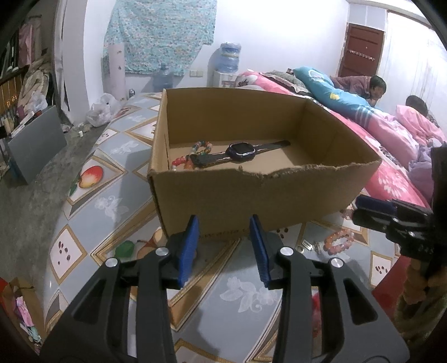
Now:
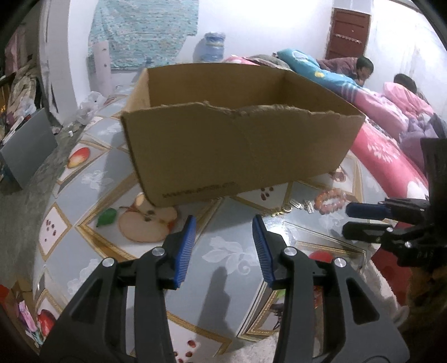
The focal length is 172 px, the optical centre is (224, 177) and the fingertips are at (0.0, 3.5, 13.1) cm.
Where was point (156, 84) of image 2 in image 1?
[175, 108]
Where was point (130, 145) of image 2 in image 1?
[156, 197]
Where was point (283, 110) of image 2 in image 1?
[312, 169]
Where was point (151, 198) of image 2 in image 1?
[169, 235]
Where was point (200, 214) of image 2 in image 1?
[218, 255]
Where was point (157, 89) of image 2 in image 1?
[175, 113]
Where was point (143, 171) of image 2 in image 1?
[166, 216]
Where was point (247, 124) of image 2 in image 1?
[275, 183]
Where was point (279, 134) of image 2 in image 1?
[303, 189]
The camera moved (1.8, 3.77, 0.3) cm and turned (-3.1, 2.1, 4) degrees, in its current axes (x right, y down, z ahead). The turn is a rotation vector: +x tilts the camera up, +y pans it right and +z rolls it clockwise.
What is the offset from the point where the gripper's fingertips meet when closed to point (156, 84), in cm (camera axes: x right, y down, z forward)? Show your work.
Same point in image 1: (175, 108)
Lens distortion: too large to triangulate
Depth ≈ 25.6 cm
Right of the camera ≈ -12.2 cm
Down from the camera ≈ -16.6 cm
Offset = (right, down, depth) − fingertips = (-12.2, -16.6, 25.6) − (0.0, 3.5, 13.1) = (-12.2, -20.1, 12.5) cm
Between the fingers? no
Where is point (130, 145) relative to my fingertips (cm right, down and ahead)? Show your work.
Same point in image 1: (156, 197)
Lens distortion: too large to triangulate
Depth ≈ 11.3 cm
Right of the camera ≈ -7.0 cm
Down from the camera ≈ -2.4 cm
Offset = (right, down, depth) − fingertips = (-7.0, -2.4, 11.3) − (0.0, 3.5, 13.1) = (-7.0, -5.9, -1.8) cm
Between the fingers? no
